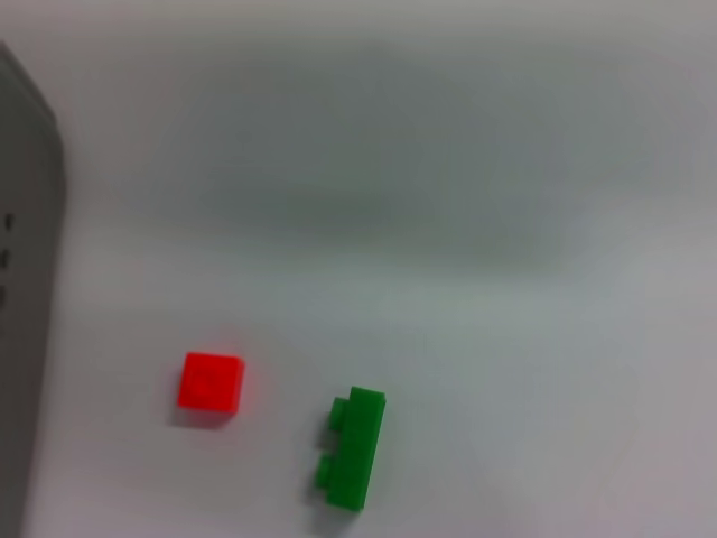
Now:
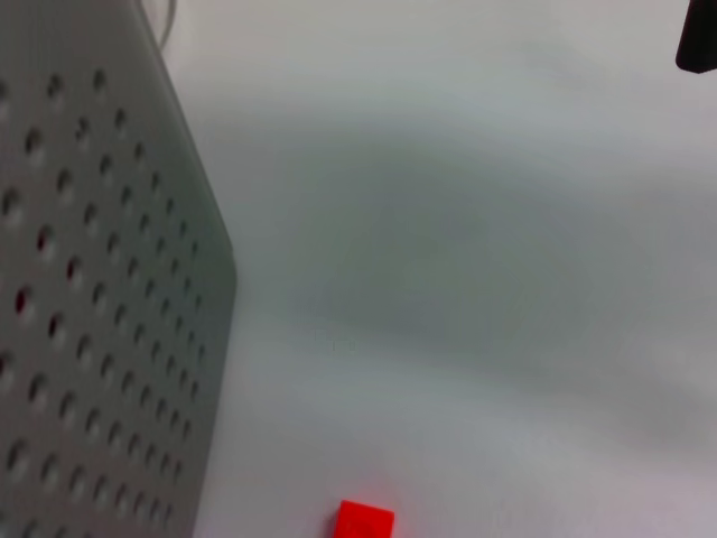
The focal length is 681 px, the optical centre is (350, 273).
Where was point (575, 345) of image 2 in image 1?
[412, 184]
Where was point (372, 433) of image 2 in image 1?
[217, 289]
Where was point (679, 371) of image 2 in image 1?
[510, 198]
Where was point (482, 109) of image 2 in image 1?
out of view
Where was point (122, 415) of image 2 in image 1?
out of view
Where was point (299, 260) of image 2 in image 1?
[133, 126]
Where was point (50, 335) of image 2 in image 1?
out of view
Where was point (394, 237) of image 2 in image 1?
[231, 93]
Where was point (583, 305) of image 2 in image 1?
[420, 144]
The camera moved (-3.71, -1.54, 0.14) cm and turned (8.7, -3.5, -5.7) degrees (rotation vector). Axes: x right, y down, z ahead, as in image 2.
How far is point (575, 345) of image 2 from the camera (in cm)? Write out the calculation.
Same point in image 1: (412, 184)
Lens distortion: small
Corrected for the turn = (412, 184) rotated by (-8.7, 3.5, 5.7) degrees = (457, 296)
Parallax in x = 457 - 575 = -118 px
Pixels from centre = 457 - 350 = 107 px
Depth = (focal length · move right - pixels from centre · move ahead) / parallax = (681 · (-3.71) - 107 · 0.14) / (-118) = (-2526.51 - 14.98) / (-118) = -2541.49 / (-118) = 21.5 cm
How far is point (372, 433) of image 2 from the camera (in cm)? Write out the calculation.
Same point in image 1: (217, 289)
Lens distortion: small
Corrected for the turn = (217, 289) rotated by (-8.7, 3.5, 5.7) degrees = (252, 381)
Parallax in x = 252 - 372 = -120 px
Pixels from centre = 252 - 350 = -98 px
Depth = (focal length · move right - pixels from centre · move ahead) / parallax = (681 · (-3.71) - (-98) · 0.14) / (-120) = (-2526.51 - (-13.72)) / (-120) = -2512.79 / (-120) = 20.9 cm
